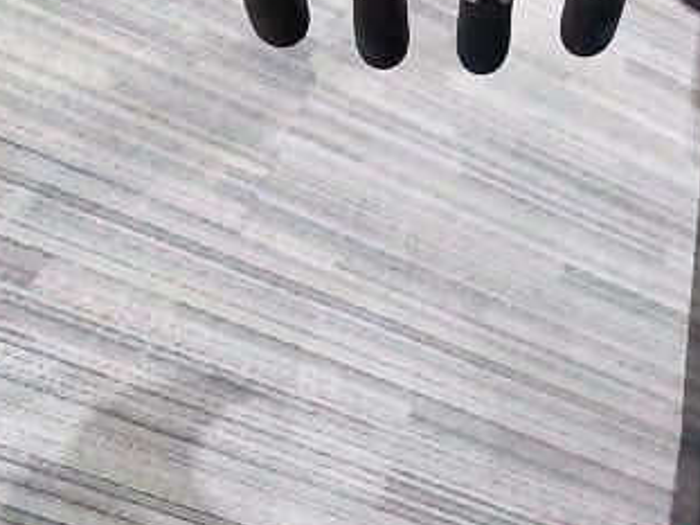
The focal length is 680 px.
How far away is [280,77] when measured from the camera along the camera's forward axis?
28.03 inches

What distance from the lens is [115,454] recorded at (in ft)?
1.828

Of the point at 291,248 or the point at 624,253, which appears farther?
the point at 624,253

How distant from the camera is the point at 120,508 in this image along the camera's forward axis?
0.544m

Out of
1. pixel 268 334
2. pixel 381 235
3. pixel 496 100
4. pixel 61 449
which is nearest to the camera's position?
pixel 61 449

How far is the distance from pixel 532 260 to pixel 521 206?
0.062m

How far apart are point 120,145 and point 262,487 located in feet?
1.058

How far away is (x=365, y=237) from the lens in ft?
2.169

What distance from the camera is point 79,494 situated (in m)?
0.544

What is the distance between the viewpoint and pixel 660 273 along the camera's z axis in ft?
2.322

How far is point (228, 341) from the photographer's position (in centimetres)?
60.0

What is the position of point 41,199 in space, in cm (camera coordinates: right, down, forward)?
(-25.1, -5.4, 61.9)

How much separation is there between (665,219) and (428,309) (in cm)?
31.1

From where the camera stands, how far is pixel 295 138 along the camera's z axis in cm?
68.8

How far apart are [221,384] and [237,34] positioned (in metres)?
0.358

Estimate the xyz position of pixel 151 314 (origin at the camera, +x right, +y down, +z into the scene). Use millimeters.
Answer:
(-157, 41, 599)

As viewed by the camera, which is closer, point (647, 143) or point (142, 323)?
point (142, 323)

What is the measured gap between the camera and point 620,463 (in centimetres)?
61.8

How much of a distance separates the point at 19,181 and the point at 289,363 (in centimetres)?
27.0

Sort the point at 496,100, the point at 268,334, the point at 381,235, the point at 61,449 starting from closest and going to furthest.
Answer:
the point at 61,449, the point at 268,334, the point at 381,235, the point at 496,100

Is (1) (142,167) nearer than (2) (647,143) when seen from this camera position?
Yes

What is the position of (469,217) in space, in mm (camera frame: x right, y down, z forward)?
(123, -46, 691)

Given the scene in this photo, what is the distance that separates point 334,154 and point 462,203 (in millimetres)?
139
